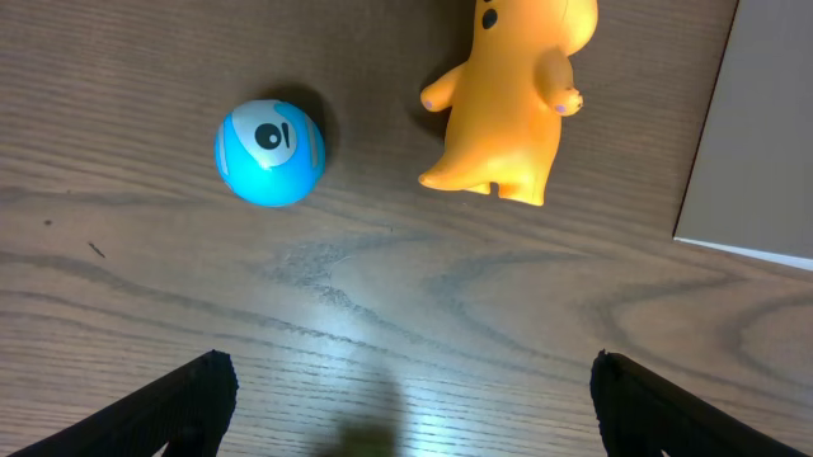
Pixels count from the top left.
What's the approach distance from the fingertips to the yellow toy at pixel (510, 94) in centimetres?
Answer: 14.5
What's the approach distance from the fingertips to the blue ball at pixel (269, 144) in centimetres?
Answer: 13.2
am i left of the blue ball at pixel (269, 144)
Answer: no
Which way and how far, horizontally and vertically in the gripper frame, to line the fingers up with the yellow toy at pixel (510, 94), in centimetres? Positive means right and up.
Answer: [5.1, 4.2]
